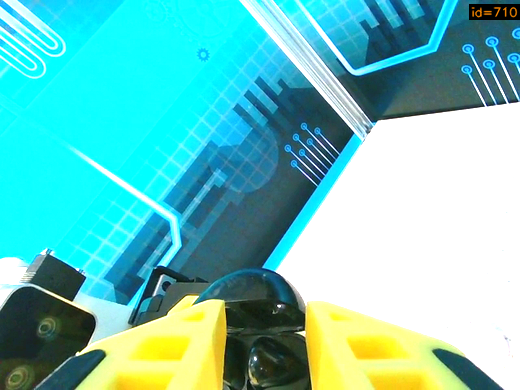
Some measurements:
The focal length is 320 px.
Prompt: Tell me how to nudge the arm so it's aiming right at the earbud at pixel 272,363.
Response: Approximately 0.2 cm right and 0.9 cm down.

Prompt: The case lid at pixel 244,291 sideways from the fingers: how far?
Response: 0.7 cm left, roughly.

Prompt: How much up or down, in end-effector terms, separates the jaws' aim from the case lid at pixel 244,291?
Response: 0.3 cm up relative to the gripper axis.

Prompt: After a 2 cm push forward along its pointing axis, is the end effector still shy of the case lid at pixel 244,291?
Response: No.

